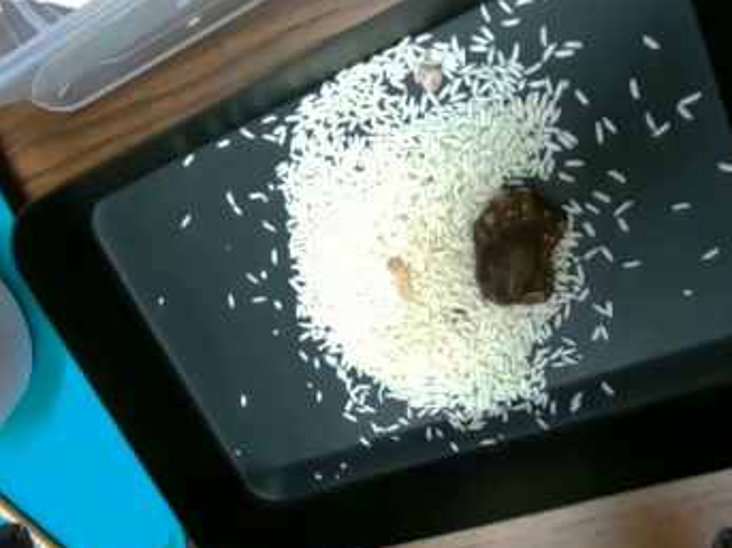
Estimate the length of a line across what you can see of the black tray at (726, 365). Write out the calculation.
Actual size ≈ 19.6 cm
Opposite edges: (363, 27), (495, 519)
Apparent size = sqrt((495 - 363)^2 + (519 - 27)^2) = 509 px
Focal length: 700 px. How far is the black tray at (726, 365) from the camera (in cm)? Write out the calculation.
Depth = focal length * actual size / apparent size = 700 * 19.6 / 509 = 27.0 cm
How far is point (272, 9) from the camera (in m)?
0.252
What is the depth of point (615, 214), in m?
0.252
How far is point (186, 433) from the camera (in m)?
0.326
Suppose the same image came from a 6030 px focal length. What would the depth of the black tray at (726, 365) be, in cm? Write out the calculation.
Depth = focal length * actual size / apparent size = 6030 * 19.6 / 509 = 232.2 cm
